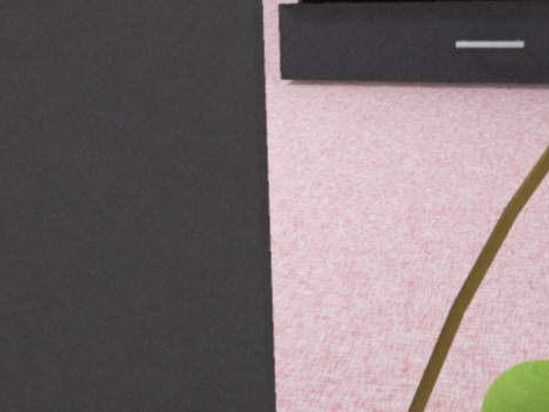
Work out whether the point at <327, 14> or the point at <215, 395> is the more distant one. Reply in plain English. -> In this photo, of the point at <327, 14> and the point at <215, 395>, the more distant one is the point at <327, 14>.
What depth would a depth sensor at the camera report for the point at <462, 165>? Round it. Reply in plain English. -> The camera sees the point at <462, 165> at a depth of 130cm.
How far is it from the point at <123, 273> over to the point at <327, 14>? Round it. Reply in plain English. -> The vector from the point at <123, 273> to the point at <327, 14> has a length of 151cm.
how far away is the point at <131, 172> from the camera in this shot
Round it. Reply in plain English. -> The camera is separated from the point at <131, 172> by 37cm.
